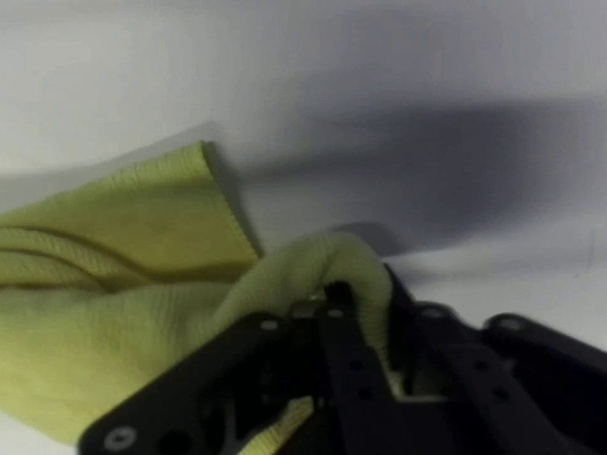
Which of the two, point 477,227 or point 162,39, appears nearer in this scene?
point 162,39

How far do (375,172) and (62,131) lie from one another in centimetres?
11.4

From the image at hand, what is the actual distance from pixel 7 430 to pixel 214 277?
0.406 ft

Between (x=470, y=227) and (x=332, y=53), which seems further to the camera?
(x=470, y=227)

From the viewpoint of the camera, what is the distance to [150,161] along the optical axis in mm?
162

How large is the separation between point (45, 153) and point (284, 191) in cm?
8.9

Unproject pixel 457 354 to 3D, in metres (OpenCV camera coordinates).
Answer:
(0.033, 0.028, 0.103)

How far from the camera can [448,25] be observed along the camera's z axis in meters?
0.15

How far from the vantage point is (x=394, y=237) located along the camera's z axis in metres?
0.18

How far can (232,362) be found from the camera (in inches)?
4.08

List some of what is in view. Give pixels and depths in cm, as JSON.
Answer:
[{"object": "towel", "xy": [106, 328], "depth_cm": 15.5}]

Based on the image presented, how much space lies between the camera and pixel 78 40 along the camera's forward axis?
15.2cm

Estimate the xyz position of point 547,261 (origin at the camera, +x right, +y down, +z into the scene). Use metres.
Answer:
(0.092, 0.013, 0.182)

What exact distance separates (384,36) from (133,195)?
4.02 inches

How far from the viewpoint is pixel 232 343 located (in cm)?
11.1

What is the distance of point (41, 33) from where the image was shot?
5.96 inches

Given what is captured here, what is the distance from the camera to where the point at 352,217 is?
0.574 ft
